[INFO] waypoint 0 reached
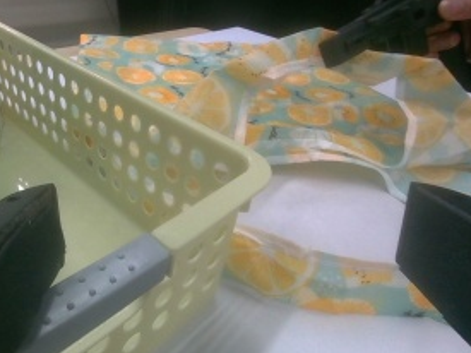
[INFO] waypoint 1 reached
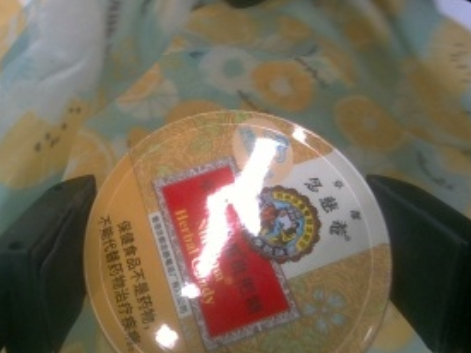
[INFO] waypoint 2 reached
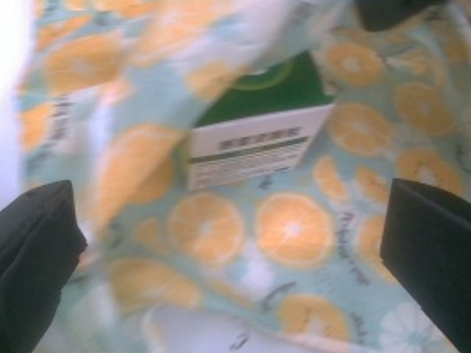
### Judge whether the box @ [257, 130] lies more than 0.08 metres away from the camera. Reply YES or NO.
YES

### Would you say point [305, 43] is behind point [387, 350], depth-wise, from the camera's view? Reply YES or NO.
NO

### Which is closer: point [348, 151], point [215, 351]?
point [215, 351]

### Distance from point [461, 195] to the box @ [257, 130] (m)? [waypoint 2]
0.168 metres

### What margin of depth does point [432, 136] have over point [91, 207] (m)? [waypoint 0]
0.093 metres

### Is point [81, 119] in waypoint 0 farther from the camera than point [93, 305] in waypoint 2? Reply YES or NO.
YES

